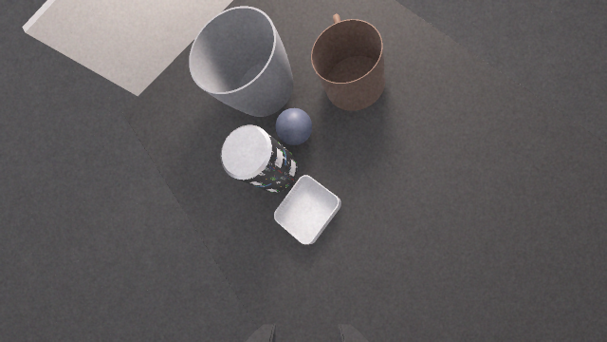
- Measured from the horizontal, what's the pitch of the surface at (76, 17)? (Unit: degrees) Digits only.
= 90
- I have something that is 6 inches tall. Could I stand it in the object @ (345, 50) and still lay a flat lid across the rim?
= no
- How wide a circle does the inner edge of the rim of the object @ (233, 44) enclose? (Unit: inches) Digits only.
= 5
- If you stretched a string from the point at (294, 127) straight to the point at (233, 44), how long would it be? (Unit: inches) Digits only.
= 7
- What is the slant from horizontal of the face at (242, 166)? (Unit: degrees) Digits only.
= 0
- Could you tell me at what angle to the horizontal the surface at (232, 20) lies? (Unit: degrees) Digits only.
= 87
